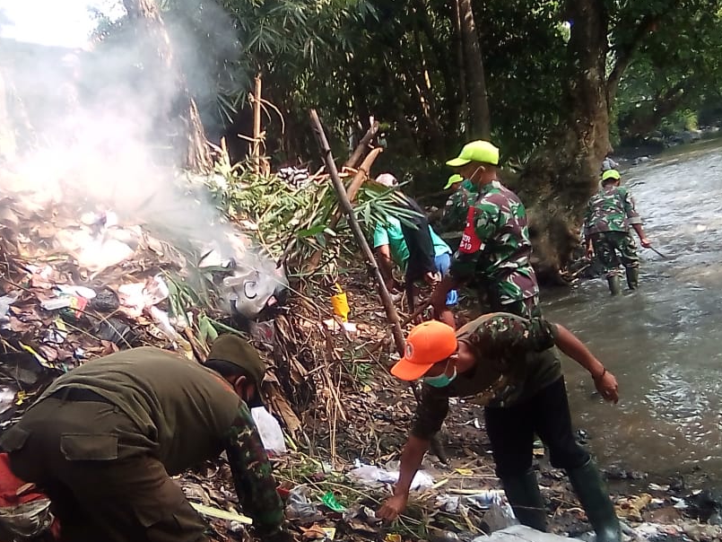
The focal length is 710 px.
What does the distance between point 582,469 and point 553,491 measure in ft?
2.88

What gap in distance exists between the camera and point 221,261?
4107 mm

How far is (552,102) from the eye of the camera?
423 inches

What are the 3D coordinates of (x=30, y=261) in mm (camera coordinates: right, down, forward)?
(-1638, -45, 3587)

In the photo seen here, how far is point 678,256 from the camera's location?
8.60 m

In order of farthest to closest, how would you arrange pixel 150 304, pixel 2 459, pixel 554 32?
pixel 554 32 > pixel 150 304 > pixel 2 459

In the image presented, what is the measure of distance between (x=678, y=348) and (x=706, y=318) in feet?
2.68

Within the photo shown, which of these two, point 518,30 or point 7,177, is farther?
point 518,30

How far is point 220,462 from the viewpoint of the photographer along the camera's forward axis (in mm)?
3192

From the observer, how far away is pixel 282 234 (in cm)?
430

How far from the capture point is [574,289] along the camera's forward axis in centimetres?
824

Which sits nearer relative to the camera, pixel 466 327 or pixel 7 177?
pixel 466 327

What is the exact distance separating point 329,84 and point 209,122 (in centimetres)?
279

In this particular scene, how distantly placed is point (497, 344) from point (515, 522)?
0.95 meters

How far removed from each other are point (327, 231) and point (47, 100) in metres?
2.64

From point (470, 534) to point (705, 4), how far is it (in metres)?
9.55

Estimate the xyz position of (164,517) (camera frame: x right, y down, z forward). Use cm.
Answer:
(-55, 69, 200)

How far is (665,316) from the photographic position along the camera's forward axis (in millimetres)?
6265

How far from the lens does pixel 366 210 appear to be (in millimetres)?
4188

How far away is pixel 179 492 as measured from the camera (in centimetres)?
207

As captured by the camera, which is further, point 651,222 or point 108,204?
point 651,222

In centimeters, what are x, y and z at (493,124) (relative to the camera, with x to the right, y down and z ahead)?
(208, -229, 1110)

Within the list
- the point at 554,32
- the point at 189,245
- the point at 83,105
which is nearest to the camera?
the point at 189,245
